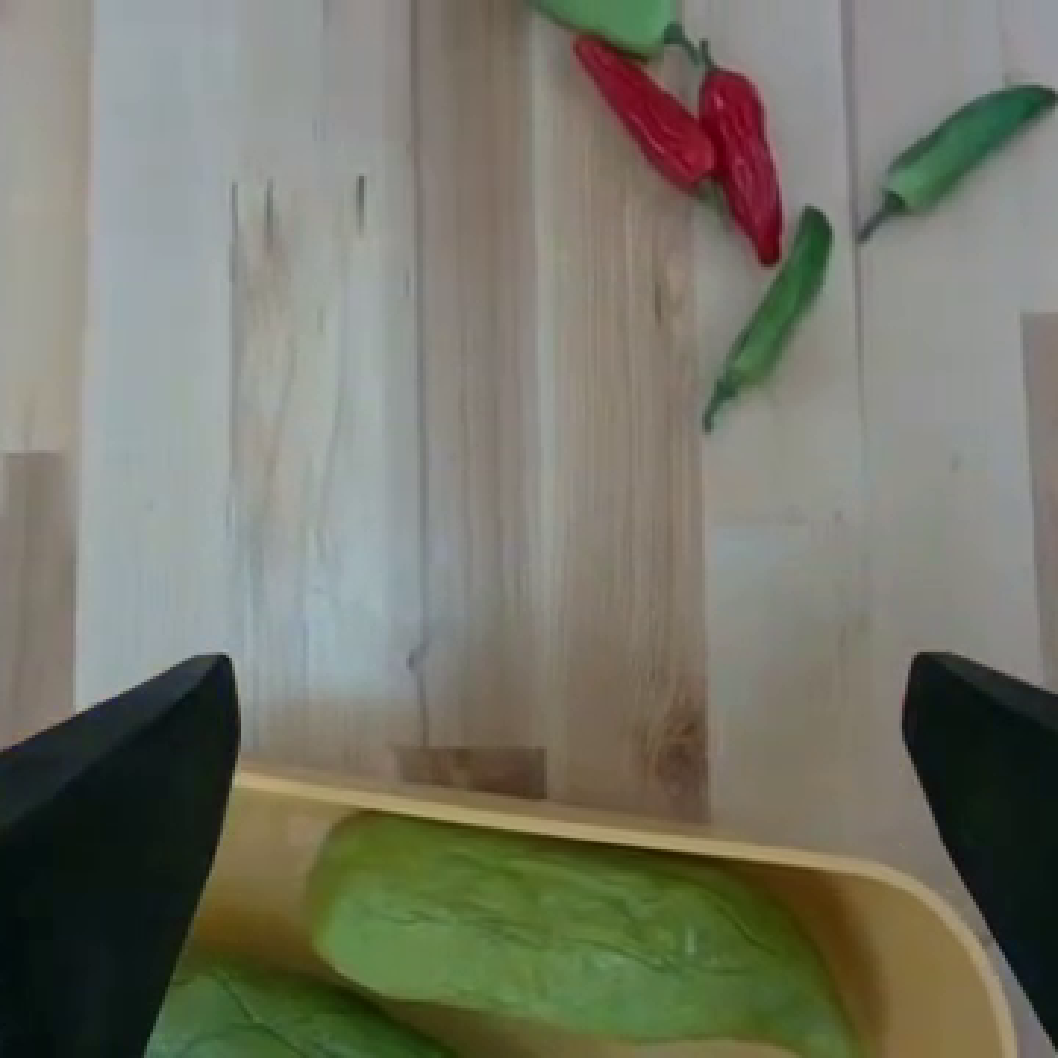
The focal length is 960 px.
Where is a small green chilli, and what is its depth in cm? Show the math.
Position in the image: (936, 163)
Endpoints: (867, 220), (1034, 86)
Size in pixels = sqrt((1034 - 867)**2 + (220 - 86)**2) = 214 px
True size ~ 5.5 cm
Depth = focal length * true size / size in pixels = 960 * 5.5 / 214 = 24.7 cm
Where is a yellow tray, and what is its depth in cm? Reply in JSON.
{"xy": [903, 953], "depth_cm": 19.8}
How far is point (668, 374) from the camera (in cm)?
26.4
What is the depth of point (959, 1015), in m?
0.180
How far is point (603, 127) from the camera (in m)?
0.271
